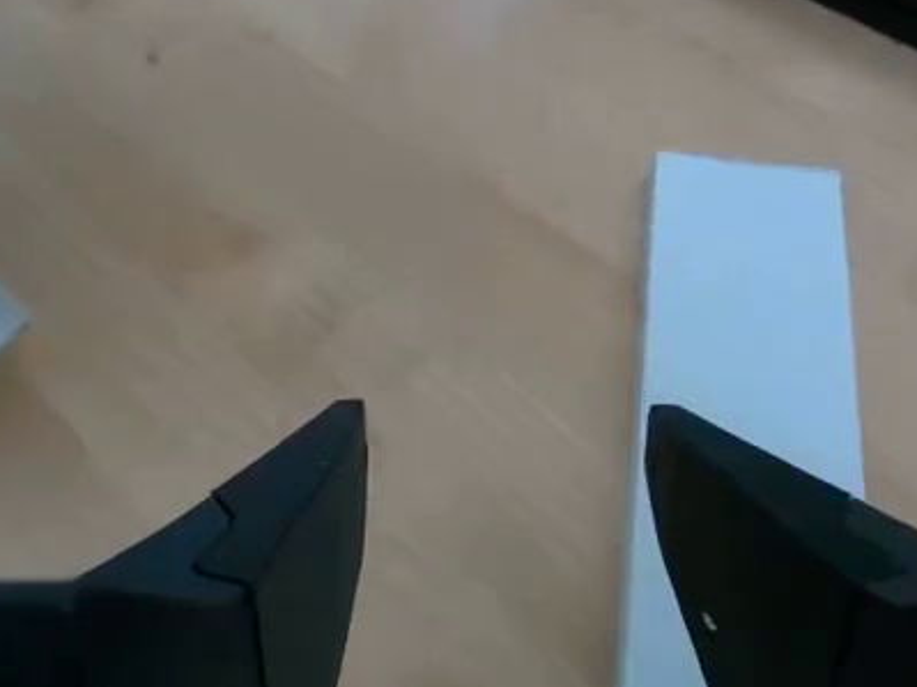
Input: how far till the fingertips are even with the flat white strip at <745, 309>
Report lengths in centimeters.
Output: 7.6 cm
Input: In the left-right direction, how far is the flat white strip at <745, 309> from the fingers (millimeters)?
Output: 68 mm right
